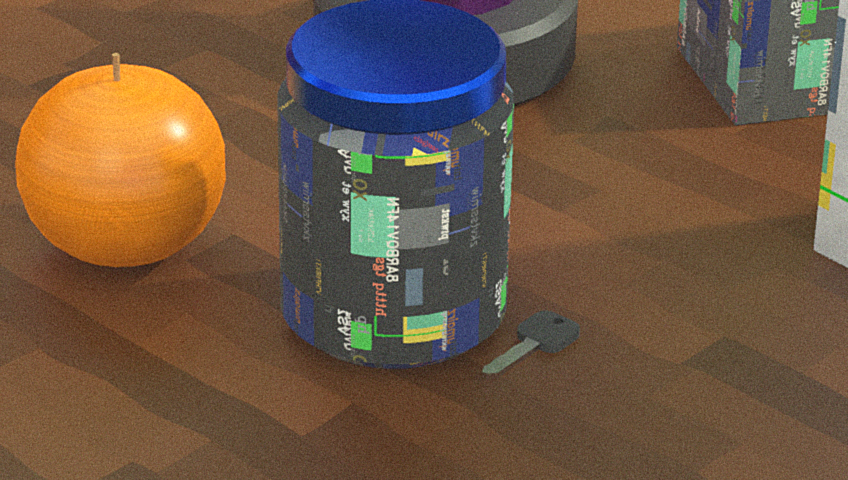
- If I'm looking through this camera, how far away is the jar near column 394, row 182?
(a) 507 millimetres
(b) 1587 millimetres
(c) 897 millimetres
(d) 2808 millimetres
- (c)
- Does the camera see the spot at column 349, row 1 at a greater distance than the key near column 534, row 339?
(a) Yes
(b) No
- (a)
- Which has more distance from the camera: the spot at column 173, row 214 or the spot at column 47, row 80?
(a) the spot at column 173, row 214
(b) the spot at column 47, row 80
- (b)
- How far is it from the key near column 534, row 339 over to the jar near column 394, row 182?
(a) 56 millimetres
(b) 34 millimetres
(c) 152 millimetres
(d) 92 millimetres
- (d)
- Are the camera and the spot at column 425, row 294 less than 600 millimetres apart?
(a) No
(b) Yes
- (a)
- Estimate the distance from the camera to the spot at column 836, row 99.
(a) 1906 millimetres
(b) 3715 millimetres
(c) 7244 millimetres
(d) 977 millimetres
- (d)
